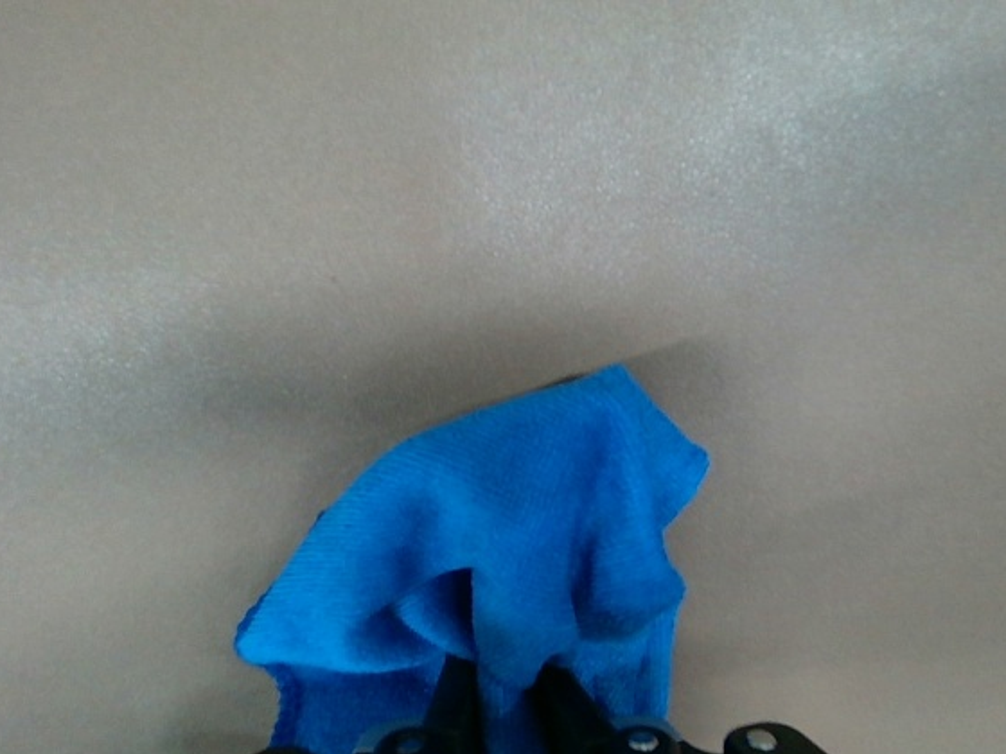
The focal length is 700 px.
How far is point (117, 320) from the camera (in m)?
0.142
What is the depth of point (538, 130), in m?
0.134
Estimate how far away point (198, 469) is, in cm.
15.1
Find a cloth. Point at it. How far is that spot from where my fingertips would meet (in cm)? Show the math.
Where the fingertips would meet: at (511, 686), depth: about 16.4 cm
Cloth: at (500, 543), depth: about 13.3 cm
Forward = object depth - fingertip depth = 13.3 - 16.4 = -3.1 cm
Right of the fingertips: about 0.0 cm
Down from the fingertips: about -3.9 cm
Straight-line distance = sqrt(forward^2 + right^2 + down^2) = sqrt((-3.1)^2 + 0.0^2 + (-3.9)^2) = 5.0 cm
